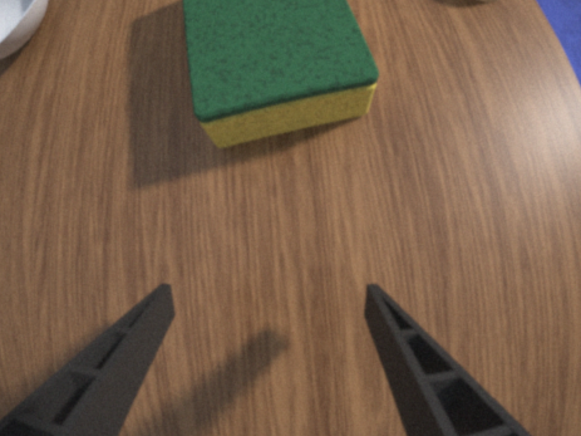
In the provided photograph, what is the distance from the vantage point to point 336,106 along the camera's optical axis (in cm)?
13.0

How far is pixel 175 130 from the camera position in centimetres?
15.1

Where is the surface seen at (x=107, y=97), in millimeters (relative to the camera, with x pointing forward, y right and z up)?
(157, -100, 65)

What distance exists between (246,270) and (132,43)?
0.476ft

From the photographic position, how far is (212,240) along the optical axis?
0.461ft

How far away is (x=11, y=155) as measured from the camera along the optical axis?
0.157 metres

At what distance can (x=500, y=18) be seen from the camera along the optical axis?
0.153m

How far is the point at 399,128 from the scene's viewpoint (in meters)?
0.144

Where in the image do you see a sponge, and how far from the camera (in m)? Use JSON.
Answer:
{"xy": [270, 38], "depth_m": 0.120}

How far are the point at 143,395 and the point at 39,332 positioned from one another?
0.225ft

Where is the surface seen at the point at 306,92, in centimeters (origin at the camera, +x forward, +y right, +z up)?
(11.5, 0.6, 4.5)

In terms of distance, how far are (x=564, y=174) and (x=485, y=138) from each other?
0.052 m

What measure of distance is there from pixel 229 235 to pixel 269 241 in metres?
0.017

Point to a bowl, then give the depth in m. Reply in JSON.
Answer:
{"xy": [8, 15], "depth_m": 0.174}

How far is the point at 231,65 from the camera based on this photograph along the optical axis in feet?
0.389

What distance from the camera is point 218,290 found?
137 mm
